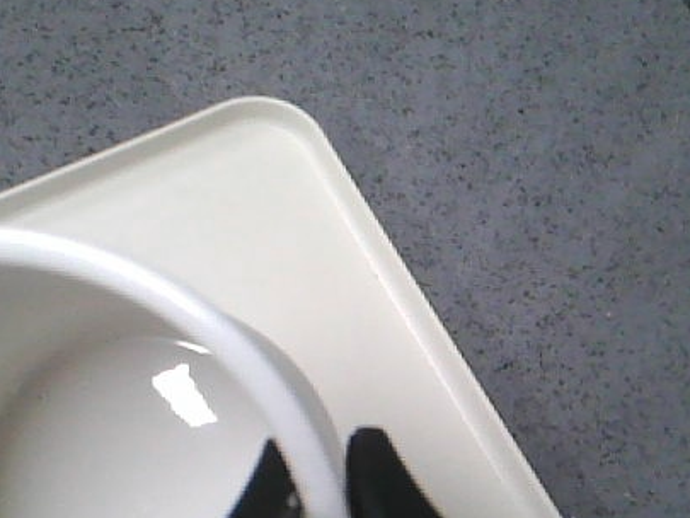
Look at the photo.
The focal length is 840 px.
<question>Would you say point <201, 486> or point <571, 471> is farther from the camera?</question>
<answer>Point <571, 471>.</answer>
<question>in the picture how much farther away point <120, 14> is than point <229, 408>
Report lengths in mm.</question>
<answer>235 millimeters.</answer>
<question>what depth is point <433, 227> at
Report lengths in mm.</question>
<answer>381 millimeters.</answer>
